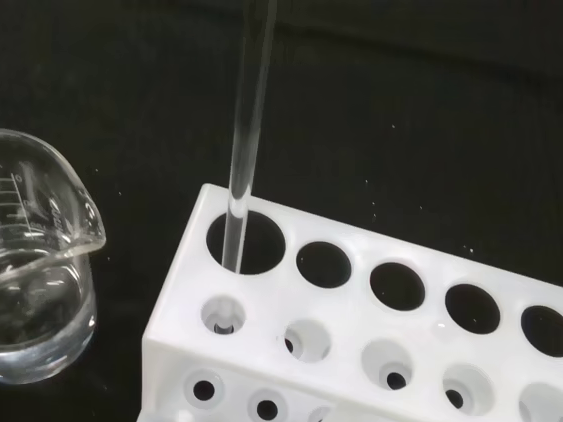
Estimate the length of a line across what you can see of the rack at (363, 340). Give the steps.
True span ~ 13.5 cm
Opposite edges: (145, 332), (523, 332)
Span in the image = 523 - 145 = 378 px
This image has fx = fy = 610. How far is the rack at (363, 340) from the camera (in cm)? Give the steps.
Depth = focal length * true span / span in the image = 610 * 13.5 / 378 = 21.8 cm
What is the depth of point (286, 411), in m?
0.279
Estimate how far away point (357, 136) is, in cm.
38.6
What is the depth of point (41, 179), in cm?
24.0
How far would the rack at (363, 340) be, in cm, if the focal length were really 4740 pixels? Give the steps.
Depth = focal length * true span / span in the image = 4740 * 13.5 / 378 = 169.3 cm
